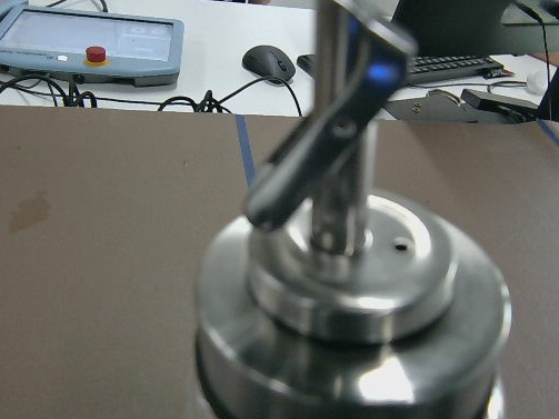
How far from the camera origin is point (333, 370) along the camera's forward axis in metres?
0.14

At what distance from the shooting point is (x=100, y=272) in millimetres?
380

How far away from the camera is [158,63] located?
32.09 inches

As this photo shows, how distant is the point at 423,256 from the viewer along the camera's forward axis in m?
0.15

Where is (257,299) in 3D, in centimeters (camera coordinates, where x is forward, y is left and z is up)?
(15.2, 0.7, -2.7)

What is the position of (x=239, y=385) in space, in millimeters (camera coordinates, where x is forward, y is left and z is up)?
(144, 11, -49)

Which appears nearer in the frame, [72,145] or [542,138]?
[72,145]

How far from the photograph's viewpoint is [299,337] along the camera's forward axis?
14.5cm

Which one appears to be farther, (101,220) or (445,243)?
(101,220)

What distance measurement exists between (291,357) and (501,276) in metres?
0.35

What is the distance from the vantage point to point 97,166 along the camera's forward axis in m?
0.47

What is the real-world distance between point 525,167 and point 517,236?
0.452 feet

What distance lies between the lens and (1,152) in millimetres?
468

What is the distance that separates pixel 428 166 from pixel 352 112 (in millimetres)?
455

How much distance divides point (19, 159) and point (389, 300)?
0.42m

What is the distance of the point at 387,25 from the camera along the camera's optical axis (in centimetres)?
12.2

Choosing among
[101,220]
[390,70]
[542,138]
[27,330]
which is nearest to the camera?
[390,70]

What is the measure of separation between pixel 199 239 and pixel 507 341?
0.25m

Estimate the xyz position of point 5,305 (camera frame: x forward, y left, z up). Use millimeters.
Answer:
(346, 184, -64)

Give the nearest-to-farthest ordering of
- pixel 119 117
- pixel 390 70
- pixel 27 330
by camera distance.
pixel 390 70 < pixel 27 330 < pixel 119 117

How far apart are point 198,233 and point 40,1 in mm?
803

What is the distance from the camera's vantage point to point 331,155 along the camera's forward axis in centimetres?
13.3
